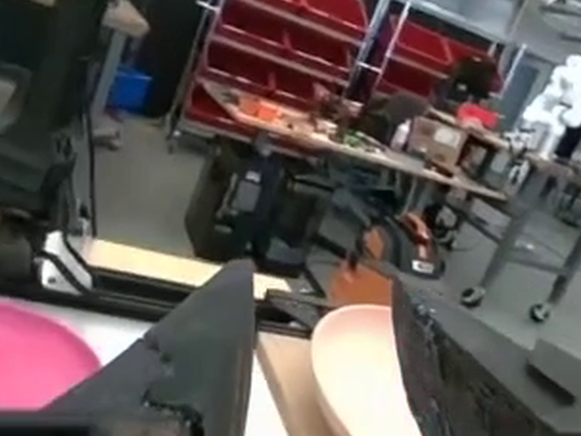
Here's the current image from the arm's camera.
> Depth estimate for the spot at pixel (424, 404), please. Answer in centimetres.
9.3
> From where this photo was taken, how far away is the spot at pixel (69, 77) in centimetres?
56.4
> Guess how far the spot at pixel (46, 337) is from the lens. Answer in centimetres.
55.3
